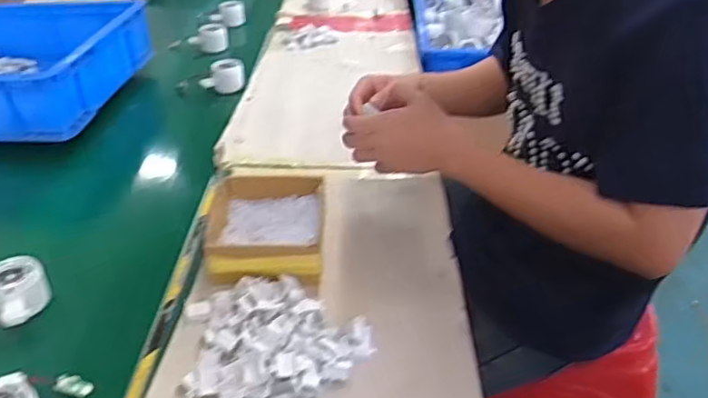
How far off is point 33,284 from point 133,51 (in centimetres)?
70.8

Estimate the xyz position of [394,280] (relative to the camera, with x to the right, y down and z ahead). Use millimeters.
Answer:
(49, 98, 726)

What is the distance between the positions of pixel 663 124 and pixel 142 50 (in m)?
1.057

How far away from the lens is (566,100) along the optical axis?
702 mm

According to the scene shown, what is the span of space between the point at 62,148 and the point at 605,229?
92.2 centimetres

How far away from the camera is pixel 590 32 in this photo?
25.41 inches

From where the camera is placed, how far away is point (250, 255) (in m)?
0.723

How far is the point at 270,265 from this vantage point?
2.356ft

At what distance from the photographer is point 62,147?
3.596 ft

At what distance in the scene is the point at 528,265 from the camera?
32.53 inches

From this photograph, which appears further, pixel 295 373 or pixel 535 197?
pixel 535 197

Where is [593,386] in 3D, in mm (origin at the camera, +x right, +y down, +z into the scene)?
(373, 293, 939)

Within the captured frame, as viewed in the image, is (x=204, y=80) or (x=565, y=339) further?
(x=204, y=80)

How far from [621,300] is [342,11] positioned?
49.28 inches

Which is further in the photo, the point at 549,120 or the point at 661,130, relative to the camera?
the point at 549,120

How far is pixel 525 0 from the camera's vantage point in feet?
2.680

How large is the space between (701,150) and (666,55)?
0.365 feet

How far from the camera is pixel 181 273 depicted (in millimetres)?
756

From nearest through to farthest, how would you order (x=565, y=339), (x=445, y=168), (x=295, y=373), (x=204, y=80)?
1. (x=295, y=373)
2. (x=445, y=168)
3. (x=565, y=339)
4. (x=204, y=80)

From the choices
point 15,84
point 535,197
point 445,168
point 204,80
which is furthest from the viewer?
point 204,80

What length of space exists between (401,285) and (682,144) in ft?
1.122

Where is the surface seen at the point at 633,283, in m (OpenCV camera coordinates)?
(0.349, 0.105, 0.750)

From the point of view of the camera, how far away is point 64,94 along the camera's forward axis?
100.2 cm
